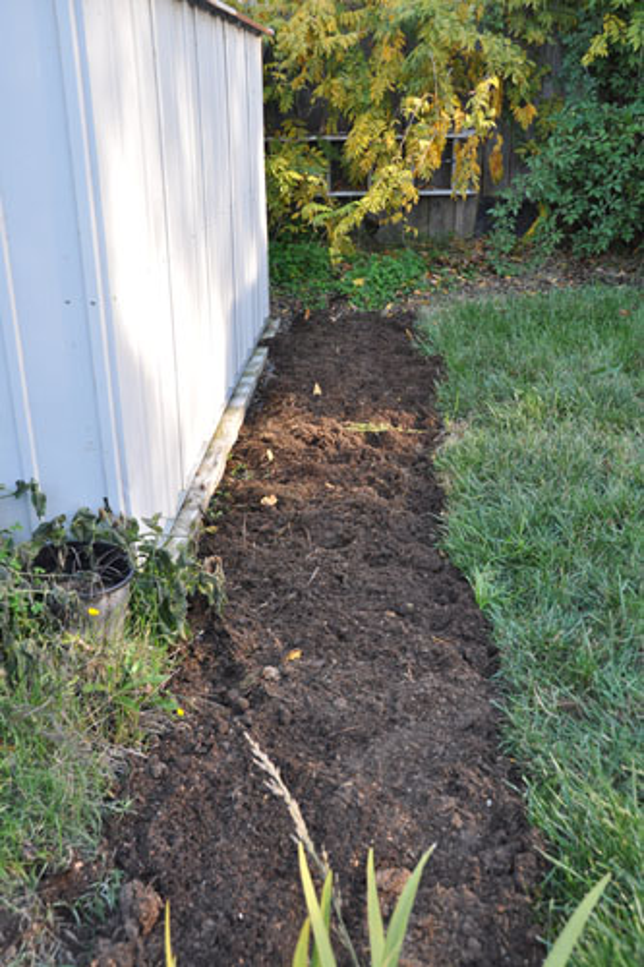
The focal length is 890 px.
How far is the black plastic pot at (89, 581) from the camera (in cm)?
242.8
